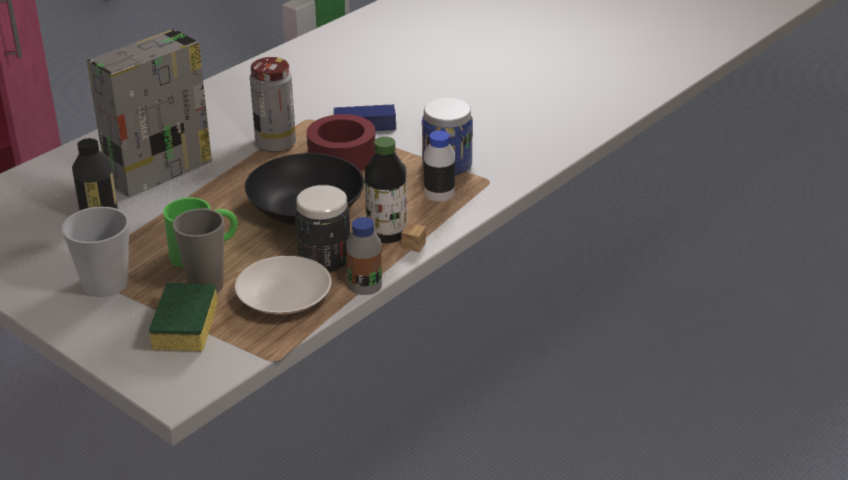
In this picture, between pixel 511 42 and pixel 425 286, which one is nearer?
pixel 511 42

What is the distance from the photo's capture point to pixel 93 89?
201.1 cm

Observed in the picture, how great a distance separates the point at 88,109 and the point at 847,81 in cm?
217.6

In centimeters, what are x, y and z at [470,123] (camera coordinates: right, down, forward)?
(7.3, -18.2, 208.7)

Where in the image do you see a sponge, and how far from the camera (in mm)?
(183, 317), 1761 mm

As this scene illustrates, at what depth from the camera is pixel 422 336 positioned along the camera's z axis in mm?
2895

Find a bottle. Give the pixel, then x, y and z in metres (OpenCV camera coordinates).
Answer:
[364,258], at (-0.081, 0.025, 1.823)

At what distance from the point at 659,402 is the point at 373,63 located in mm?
908

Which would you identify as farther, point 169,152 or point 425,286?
point 425,286

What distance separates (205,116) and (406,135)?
338 mm

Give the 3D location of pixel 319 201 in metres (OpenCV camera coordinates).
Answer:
(-0.146, -0.054, 1.862)

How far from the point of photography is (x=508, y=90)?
2.36 metres

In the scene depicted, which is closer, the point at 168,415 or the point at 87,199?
the point at 168,415

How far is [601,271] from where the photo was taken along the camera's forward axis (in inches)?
121.73

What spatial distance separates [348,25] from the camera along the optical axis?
101.68 inches

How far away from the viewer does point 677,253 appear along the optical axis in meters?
3.15

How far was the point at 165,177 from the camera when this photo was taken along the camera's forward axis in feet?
6.90

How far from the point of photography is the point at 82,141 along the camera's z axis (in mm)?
1965

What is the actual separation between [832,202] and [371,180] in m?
1.79
